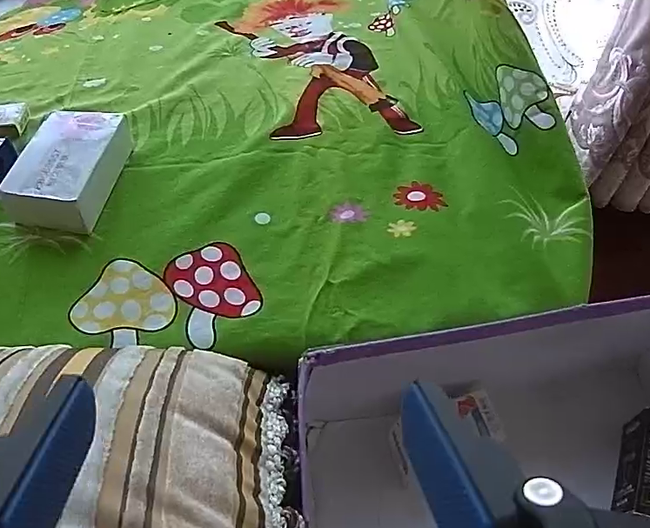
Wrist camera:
Operator: How far is it from point column 42, row 524 over to point column 329, row 374? I need it in cm. Answer in JSON.
Robot: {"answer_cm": 22.4}
Operator: What distance separates the purple box @ column 546, row 410 from point column 50, row 190? I need it in cm. Answer in JSON.
Robot: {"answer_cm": 38.2}
Operator: What is the distance between the camera and point column 633, row 387? I need it in cm. Answer in JSON.
Robot: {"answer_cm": 39.0}
Operator: Can you tell if point column 42, row 524 is closer to the camera than the purple box @ column 546, row 410? Answer in JSON.
Robot: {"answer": true}
Operator: Work out how much farther point column 329, row 374 lies from the camera than point column 0, row 364 does. I need it in cm. Answer in JSON.
Robot: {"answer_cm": 8.4}
Operator: Please verify whether the lens is less than 10 cm from point column 50, row 190. Answer in JSON.
Robot: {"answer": false}
